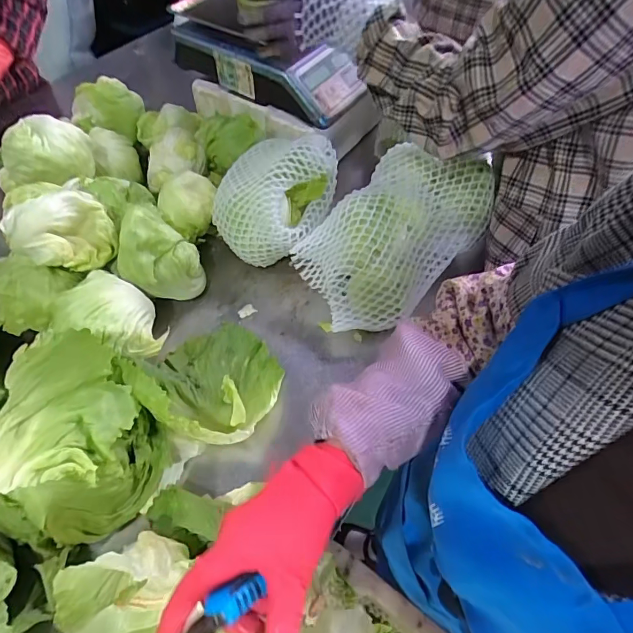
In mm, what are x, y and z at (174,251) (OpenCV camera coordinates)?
(-199, -91, 606)

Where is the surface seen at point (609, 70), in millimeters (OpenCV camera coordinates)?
(299, -250, 436)

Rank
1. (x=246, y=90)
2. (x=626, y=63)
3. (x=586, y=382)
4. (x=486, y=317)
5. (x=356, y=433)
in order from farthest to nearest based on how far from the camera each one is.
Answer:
(x=246, y=90) → (x=626, y=63) → (x=486, y=317) → (x=356, y=433) → (x=586, y=382)

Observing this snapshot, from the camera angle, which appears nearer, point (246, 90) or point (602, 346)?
point (602, 346)

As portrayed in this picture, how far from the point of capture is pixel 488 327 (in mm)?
348

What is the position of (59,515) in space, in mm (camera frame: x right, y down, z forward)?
(-257, 199, 427)

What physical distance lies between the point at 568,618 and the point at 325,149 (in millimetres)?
646

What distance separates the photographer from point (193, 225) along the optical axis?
2.249ft

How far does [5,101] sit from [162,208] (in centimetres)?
68.9

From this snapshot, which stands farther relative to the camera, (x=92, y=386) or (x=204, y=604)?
(x=92, y=386)

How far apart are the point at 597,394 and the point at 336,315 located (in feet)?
1.407

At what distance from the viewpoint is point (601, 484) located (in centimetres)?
21.0

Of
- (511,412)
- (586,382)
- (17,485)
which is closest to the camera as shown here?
(586,382)

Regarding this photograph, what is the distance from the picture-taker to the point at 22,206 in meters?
0.543

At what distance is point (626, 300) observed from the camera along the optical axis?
218 millimetres

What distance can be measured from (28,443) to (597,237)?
50.3cm

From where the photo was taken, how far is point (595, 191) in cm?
54.0

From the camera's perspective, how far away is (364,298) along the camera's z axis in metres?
0.606

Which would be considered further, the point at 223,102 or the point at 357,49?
the point at 223,102

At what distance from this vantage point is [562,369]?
0.229 m

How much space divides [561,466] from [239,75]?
0.792 metres

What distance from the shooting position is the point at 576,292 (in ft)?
0.783

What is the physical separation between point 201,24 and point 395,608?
950 millimetres
